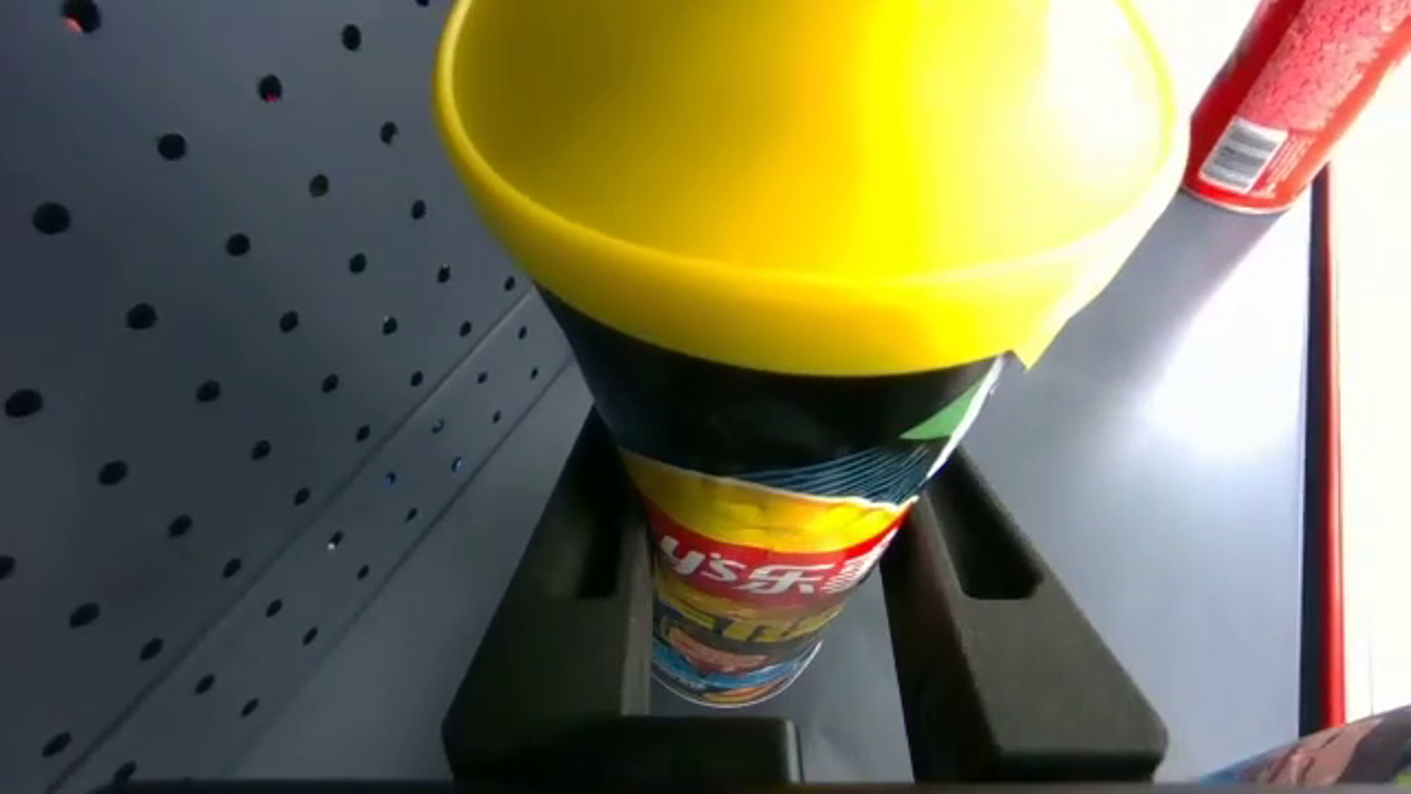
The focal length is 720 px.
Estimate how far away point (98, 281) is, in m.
0.158
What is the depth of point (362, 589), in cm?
25.0
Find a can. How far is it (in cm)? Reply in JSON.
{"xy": [1319, 47], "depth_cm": 31.6}
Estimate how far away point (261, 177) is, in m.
0.183
